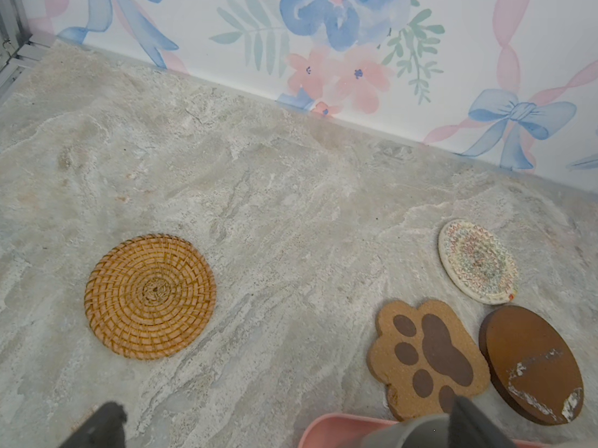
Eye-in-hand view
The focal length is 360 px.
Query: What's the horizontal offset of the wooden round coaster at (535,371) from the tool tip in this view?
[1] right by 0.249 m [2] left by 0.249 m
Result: 1
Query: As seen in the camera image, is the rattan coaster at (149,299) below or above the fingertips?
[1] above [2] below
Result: 1
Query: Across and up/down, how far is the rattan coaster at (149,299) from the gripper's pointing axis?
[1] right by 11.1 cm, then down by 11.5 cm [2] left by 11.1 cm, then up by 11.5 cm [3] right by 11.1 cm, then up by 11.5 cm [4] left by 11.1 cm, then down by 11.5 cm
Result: 4
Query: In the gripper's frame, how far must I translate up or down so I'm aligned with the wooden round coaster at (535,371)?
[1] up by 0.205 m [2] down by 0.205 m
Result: 2
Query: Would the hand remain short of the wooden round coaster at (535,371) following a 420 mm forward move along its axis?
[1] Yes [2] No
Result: 2
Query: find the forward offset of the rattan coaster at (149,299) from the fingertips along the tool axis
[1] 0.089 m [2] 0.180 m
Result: 2
